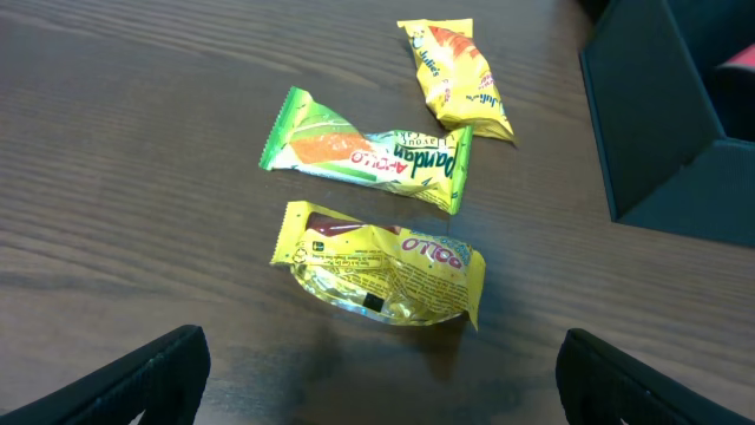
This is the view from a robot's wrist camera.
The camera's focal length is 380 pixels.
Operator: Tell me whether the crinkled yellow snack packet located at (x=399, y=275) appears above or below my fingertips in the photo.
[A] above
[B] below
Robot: [A]
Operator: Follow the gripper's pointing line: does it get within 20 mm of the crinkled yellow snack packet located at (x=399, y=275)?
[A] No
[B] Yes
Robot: [A]
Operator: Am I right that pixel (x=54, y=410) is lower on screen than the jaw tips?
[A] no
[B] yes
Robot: [B]
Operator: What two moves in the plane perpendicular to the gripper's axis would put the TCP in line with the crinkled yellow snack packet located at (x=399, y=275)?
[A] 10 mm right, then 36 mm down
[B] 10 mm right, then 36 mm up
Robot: [A]
